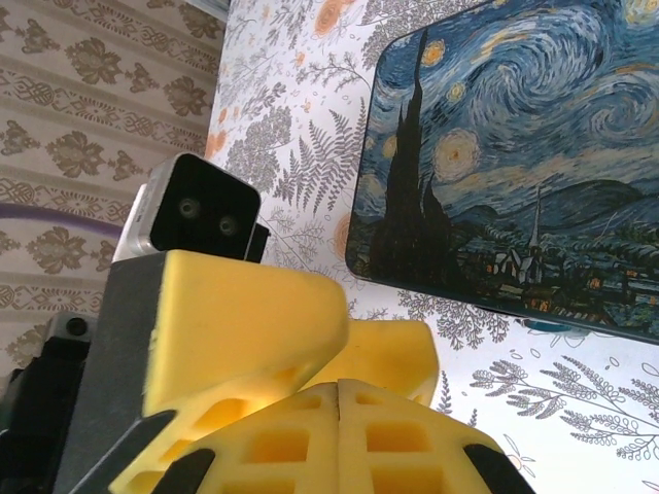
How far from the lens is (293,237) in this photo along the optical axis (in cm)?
39.2

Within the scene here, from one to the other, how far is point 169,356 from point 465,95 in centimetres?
15.7

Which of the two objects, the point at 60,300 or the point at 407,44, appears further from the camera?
the point at 60,300

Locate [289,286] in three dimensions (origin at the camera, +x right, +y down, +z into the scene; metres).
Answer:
(-0.009, 0.008, 0.082)

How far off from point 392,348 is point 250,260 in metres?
0.090

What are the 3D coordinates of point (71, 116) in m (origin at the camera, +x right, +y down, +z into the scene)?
(-0.379, -0.189, 0.577)

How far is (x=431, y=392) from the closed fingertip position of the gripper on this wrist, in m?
0.030

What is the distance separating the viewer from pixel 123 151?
622mm

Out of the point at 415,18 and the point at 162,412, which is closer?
the point at 162,412

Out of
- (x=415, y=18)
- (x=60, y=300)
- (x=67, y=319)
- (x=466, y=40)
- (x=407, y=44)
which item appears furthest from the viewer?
(x=60, y=300)

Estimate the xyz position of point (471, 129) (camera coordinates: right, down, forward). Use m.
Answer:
(0.058, -0.049, 0.168)

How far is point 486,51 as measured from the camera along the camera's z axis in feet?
0.546

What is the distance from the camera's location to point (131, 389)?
7.3cm

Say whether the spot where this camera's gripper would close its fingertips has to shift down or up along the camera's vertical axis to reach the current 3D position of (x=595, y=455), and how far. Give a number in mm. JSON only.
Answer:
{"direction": "down", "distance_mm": 59}

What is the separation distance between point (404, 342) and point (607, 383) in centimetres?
13.2

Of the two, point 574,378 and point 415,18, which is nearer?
point 574,378

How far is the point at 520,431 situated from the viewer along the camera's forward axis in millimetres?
205

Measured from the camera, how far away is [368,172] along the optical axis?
213 mm

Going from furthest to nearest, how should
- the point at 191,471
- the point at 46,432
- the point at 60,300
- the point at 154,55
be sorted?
the point at 154,55
the point at 60,300
the point at 46,432
the point at 191,471

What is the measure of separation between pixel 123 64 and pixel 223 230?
0.598 meters

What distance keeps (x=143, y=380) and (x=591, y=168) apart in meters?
0.141

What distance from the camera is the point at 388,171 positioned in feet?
0.660

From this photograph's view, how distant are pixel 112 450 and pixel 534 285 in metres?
0.131

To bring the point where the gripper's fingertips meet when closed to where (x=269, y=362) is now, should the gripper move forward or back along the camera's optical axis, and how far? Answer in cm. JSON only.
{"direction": "back", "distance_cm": 2.0}

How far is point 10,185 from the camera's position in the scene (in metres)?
0.537

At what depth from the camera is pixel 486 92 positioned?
0.538 ft

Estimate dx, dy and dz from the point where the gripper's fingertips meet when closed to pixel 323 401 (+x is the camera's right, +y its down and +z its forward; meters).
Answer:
(-0.003, -0.005, -0.014)
